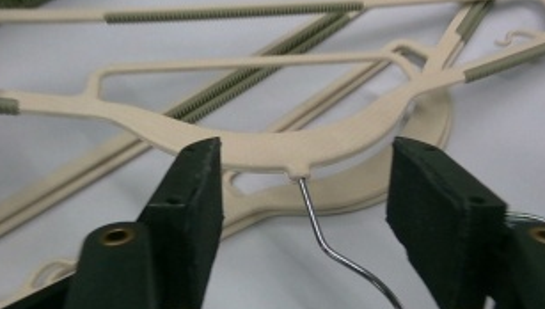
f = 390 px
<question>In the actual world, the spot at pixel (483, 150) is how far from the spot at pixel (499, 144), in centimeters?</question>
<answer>0.9 centimeters.</answer>
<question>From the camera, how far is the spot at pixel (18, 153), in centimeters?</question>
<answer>22.7 centimeters.</answer>
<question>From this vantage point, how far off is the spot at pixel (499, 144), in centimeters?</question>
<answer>19.2 centimeters.</answer>
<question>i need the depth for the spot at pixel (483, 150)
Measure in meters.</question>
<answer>0.191 meters.</answer>
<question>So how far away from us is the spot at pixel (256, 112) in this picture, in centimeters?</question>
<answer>22.6 centimeters.</answer>
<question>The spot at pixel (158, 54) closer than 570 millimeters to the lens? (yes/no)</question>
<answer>Yes.</answer>
